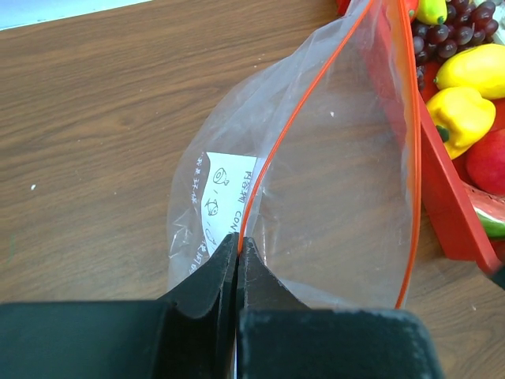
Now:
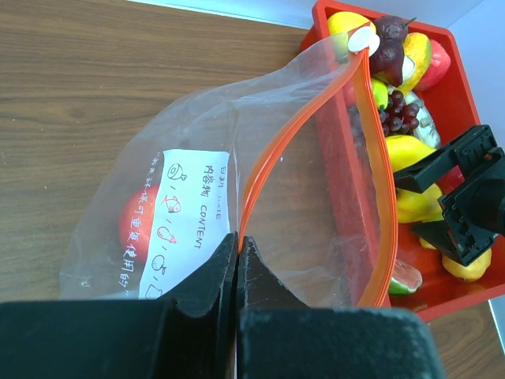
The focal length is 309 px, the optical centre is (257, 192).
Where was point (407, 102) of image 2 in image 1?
[477, 3]
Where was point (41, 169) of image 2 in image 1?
[108, 178]
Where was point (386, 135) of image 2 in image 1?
[453, 53]
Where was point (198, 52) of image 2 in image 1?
[222, 29]
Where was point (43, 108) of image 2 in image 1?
[98, 124]
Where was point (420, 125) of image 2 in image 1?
[502, 27]
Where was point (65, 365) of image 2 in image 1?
on the gripper
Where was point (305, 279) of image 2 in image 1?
[383, 236]
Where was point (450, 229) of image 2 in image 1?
out of view
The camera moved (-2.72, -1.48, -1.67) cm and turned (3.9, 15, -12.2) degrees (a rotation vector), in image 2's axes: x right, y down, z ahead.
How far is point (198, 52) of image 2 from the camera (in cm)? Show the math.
Same point in image 1: (222, 29)
Lens distortion: small
With the camera's turn undone = (222, 29) rotated by (-3.9, -15, 12.2) degrees = (174, 35)
Shift in x = 174 − 198 = -24 px
Pixels from centre = 174 − 257 = -83 px
Depth = (focal length × move right − pixels from centre × move ahead) ÷ shift = (309 × (-2.72) − (-83) × (-1.67)) ÷ (-24) = (-840.48 − 138.61) ÷ (-24) = -979.09 ÷ (-24) = 40.8 cm
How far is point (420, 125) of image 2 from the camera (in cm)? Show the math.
Same point in image 1: (502, 27)
Lens distortion: small
With the camera's turn undone = (502, 27) rotated by (-3.9, -15, 12.2) degrees = (408, 113)
Shift in x = 408 − 420 = -12 px
Pixels from centre = 408 − 257 = 151 px
Depth = (focal length × move right − pixels from centre × move ahead) ÷ shift = (309 × (-2.72) − 151 × (-1.67)) ÷ (-12) = (-840.48 − (-252.17)) ÷ (-12) = -588.31 ÷ (-12) = 49.0 cm
